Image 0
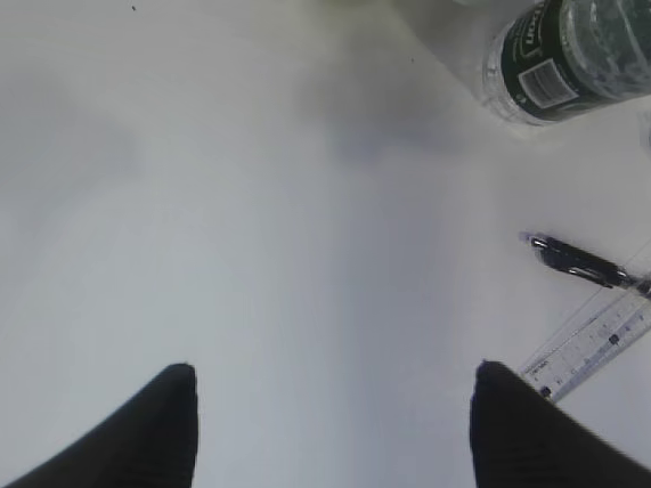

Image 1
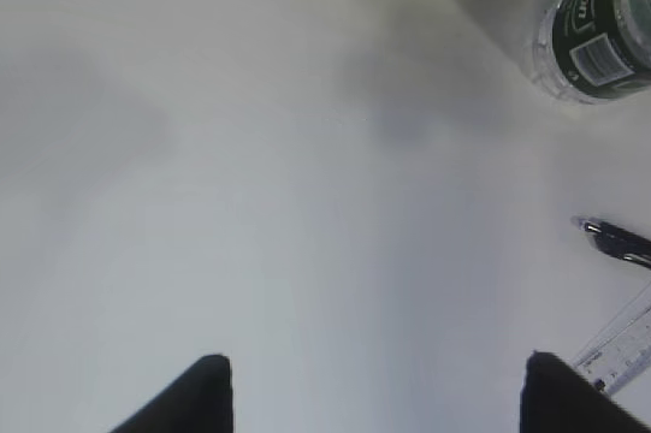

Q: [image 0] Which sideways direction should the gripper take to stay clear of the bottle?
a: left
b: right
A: a: left
